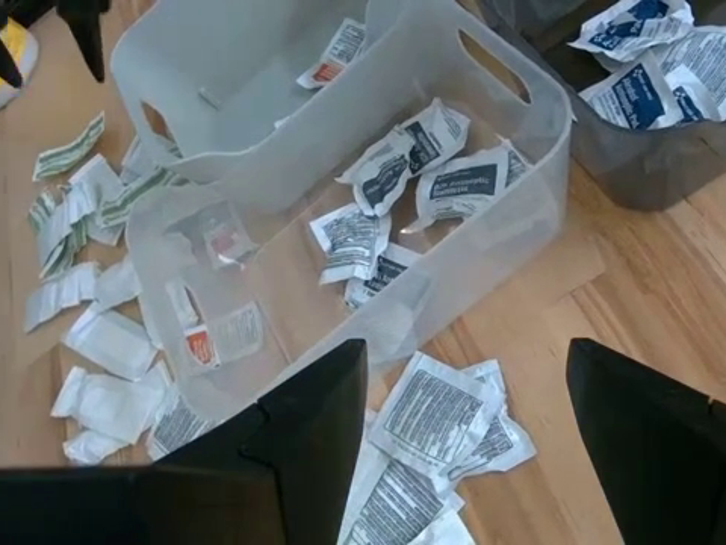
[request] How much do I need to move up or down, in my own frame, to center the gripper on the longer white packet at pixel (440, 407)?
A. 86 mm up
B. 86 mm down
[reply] B
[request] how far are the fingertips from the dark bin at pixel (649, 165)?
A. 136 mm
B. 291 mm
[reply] A
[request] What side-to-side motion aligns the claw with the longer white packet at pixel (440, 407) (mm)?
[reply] 5 mm left
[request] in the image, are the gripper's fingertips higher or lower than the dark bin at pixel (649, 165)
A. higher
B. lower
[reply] B
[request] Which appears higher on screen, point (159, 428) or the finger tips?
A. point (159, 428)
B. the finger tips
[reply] B
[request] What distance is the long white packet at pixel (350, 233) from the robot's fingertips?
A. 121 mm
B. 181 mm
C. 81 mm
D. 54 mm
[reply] B
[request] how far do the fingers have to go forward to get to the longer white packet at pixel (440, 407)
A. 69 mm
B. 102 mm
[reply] B
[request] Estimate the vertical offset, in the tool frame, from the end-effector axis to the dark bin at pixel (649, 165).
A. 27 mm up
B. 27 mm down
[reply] A
